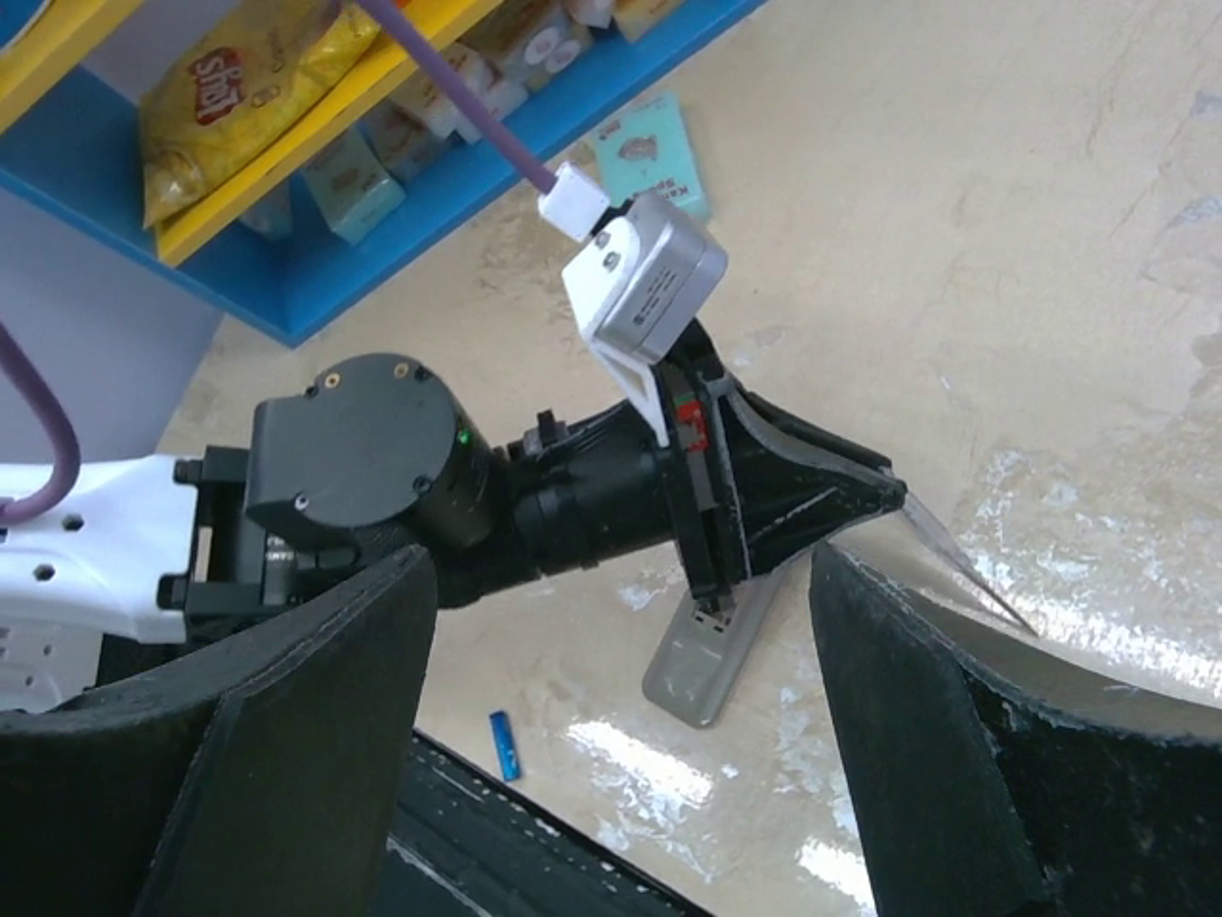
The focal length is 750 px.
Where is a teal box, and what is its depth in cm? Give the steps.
Position in the image: (354, 191)
Edge pixels: (321, 210), (380, 165)
Apparent span = sqrt((380 - 321)^2 + (210 - 165)^2) = 74 px
Physical span: about 6.9 cm
Distance from the camera = focal length * physical span / apparent span = 750 * 6.9 / 74 = 69.9 cm
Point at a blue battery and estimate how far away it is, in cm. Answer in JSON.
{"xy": [503, 734], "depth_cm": 47.8}
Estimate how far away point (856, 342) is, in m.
0.466
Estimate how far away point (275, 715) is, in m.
0.081
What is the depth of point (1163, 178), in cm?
41.9
